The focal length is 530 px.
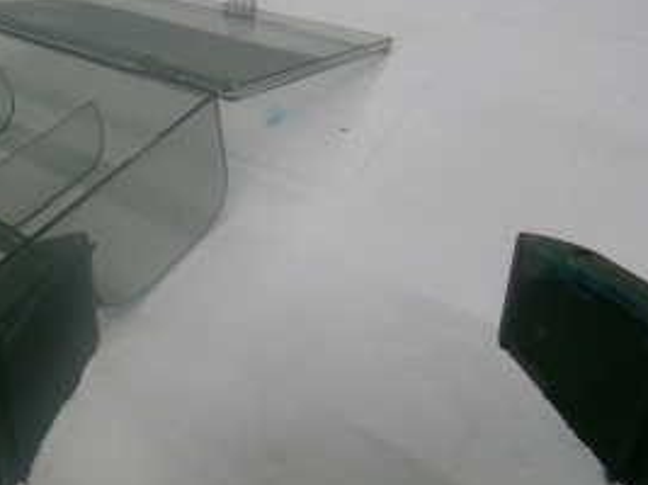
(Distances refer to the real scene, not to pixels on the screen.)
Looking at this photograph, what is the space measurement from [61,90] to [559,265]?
184 mm

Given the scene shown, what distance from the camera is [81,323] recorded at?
0.263 feet

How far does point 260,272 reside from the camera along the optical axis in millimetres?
161

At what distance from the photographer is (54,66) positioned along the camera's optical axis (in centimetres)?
18.3

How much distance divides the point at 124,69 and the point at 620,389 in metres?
0.157

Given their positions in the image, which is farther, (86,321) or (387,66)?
(387,66)

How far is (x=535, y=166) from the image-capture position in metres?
0.195

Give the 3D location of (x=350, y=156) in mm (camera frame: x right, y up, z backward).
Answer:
(9, 32, -200)

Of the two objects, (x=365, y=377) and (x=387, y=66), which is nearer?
(x=365, y=377)

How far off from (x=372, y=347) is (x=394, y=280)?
2.5 centimetres

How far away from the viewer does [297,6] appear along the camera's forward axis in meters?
0.290

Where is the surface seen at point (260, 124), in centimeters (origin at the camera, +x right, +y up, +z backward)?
(-2.6, 4.8, -21.4)

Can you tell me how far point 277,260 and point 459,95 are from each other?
11.4 cm

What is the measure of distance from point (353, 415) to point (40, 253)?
3.29 inches

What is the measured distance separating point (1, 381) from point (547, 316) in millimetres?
76

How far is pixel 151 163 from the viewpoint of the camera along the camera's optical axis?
137mm

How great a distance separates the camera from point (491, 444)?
127 millimetres

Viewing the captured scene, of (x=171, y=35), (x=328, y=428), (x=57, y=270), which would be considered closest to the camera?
(x=57, y=270)

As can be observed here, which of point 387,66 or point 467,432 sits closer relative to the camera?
point 467,432

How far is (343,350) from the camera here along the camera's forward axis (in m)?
0.143

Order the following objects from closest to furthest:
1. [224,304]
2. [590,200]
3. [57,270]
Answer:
[57,270] → [224,304] → [590,200]

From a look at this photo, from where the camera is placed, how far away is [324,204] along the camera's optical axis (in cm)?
18.2

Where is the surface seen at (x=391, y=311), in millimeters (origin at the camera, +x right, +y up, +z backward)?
(18, -19, -152)
